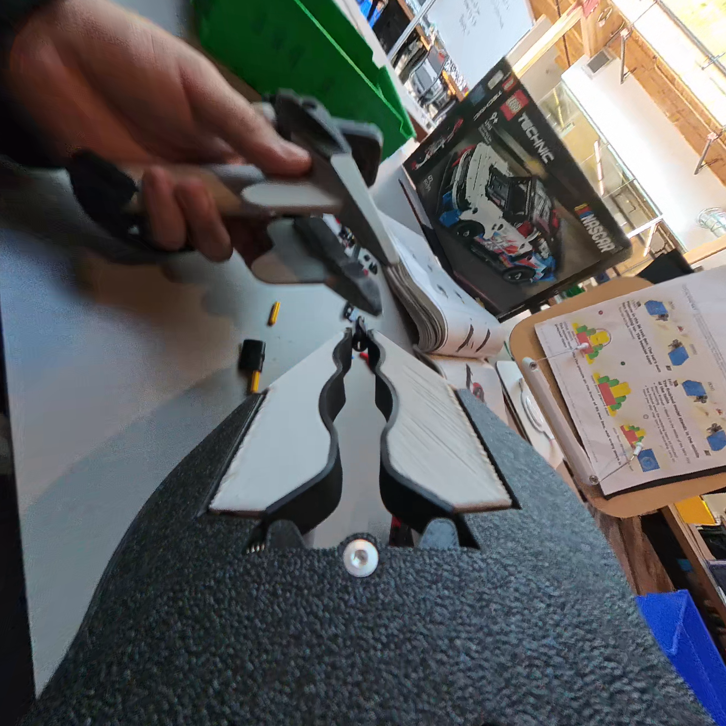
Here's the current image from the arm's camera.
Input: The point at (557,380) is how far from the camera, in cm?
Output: 48.9 cm
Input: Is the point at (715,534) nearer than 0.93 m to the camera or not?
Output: Nope
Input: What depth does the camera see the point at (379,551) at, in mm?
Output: 53 mm
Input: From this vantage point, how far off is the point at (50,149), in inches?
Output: 5.9 in
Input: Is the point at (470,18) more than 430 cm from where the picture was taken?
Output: Nope
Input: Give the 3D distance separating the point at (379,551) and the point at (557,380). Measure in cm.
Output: 53.5 cm
